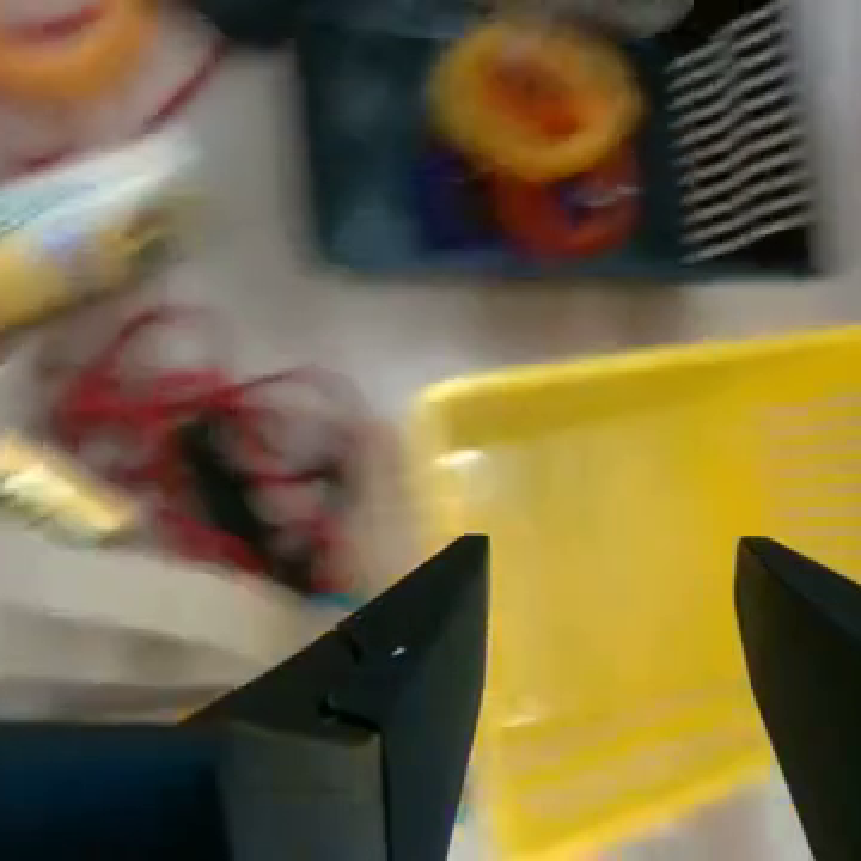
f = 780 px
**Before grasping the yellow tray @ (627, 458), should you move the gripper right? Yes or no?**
Yes

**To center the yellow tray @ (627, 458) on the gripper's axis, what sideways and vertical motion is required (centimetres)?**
1.7 cm right / 4.0 cm down

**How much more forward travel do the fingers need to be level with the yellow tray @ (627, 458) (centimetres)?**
13.7 cm

